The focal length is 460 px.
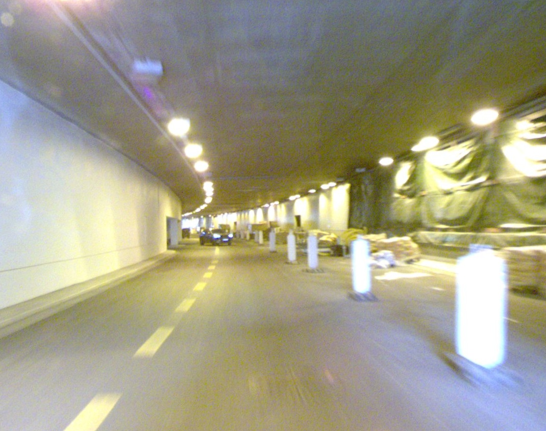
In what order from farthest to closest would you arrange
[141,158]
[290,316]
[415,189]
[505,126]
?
1. [415,189]
2. [141,158]
3. [505,126]
4. [290,316]

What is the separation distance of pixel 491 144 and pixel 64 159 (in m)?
11.8

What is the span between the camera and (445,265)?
1678cm

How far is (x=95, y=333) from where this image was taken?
24.0ft

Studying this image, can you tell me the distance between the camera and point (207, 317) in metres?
8.59

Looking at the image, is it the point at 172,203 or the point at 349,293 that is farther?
the point at 172,203

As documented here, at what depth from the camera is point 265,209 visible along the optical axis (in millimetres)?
66910

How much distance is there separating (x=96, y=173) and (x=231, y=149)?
15.7 feet

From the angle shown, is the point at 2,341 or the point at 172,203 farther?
the point at 172,203

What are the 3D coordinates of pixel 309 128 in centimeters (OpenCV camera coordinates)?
(100, -247, 1346)

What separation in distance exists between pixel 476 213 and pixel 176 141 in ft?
31.3

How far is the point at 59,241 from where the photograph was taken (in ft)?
36.6

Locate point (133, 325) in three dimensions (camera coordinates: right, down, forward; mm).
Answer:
(-2476, 1929, 7933)

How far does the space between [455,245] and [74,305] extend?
12.1 m

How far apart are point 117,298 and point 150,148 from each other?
6.23 m

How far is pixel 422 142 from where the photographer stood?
1641 cm

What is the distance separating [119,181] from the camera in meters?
16.8

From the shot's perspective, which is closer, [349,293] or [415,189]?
[349,293]

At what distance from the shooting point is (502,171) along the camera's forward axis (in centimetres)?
1347

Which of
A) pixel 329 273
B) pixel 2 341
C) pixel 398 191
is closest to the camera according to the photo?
pixel 2 341

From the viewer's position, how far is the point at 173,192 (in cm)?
3428

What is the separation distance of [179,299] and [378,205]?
52.2ft

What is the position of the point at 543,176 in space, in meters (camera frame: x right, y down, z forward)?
(6.36, -0.91, 11.57)
